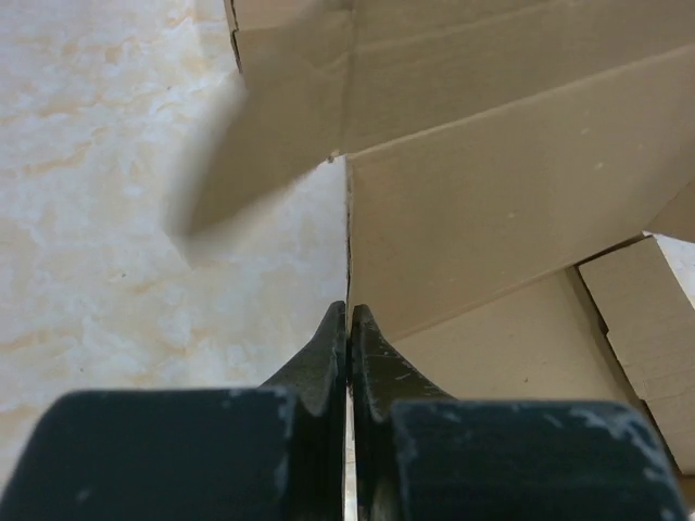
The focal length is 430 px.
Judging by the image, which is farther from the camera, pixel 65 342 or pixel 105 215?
pixel 105 215

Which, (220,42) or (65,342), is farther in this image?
(220,42)

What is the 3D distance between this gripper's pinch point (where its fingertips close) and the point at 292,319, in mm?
203

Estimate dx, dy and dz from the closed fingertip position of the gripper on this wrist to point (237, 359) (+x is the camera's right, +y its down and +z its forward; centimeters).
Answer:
(-9.2, 5.8, 18.3)

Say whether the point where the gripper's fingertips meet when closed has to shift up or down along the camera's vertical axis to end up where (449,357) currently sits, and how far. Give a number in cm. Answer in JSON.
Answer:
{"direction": "down", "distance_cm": 5.9}

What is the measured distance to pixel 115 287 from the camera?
33.5cm

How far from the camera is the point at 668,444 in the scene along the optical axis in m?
0.32

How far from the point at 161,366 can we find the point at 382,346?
0.28m

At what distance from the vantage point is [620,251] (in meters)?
0.33

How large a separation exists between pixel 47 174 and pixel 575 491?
0.43 metres

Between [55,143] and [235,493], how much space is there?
0.42m

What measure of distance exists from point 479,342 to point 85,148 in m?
0.37

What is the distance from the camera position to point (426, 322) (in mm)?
329

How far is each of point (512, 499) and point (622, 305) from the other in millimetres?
376

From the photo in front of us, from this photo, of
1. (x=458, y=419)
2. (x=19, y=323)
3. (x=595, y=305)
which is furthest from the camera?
(x=595, y=305)

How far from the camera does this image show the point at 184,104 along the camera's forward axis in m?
0.38

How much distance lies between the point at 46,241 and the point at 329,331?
1.077 feet

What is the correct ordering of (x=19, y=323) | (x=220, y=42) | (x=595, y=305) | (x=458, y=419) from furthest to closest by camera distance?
(x=220, y=42), (x=595, y=305), (x=19, y=323), (x=458, y=419)

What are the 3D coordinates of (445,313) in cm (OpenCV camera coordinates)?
(7.1, 4.0, 32.6)

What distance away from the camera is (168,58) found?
386mm

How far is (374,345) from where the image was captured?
0.10 meters

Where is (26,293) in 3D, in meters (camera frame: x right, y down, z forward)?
(-0.254, 0.025, 0.327)

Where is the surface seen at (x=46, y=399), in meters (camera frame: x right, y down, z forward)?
(-0.228, 0.103, 0.311)

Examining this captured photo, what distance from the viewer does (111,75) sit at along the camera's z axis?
0.38 m

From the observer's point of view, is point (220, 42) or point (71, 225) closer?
point (71, 225)

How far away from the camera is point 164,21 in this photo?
1.293 ft

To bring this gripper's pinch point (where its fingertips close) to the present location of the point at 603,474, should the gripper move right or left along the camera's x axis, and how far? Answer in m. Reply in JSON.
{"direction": "right", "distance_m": 0.017}
